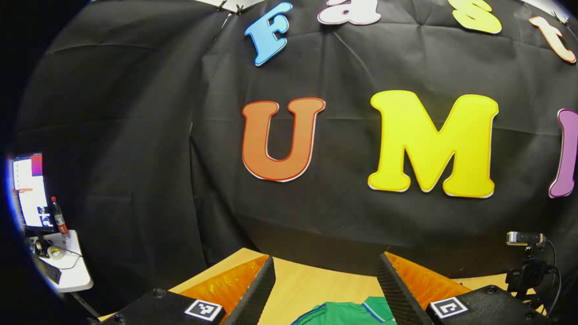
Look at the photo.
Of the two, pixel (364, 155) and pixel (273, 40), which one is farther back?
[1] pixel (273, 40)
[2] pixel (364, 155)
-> [1]
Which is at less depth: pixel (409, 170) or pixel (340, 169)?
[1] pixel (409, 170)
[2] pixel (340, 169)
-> [1]
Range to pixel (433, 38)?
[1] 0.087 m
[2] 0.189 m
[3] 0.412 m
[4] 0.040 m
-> [3]
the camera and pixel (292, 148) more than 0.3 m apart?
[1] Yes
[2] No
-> [1]
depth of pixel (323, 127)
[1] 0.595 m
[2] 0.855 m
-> [1]
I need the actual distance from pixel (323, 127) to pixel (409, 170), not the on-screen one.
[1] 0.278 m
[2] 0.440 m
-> [1]
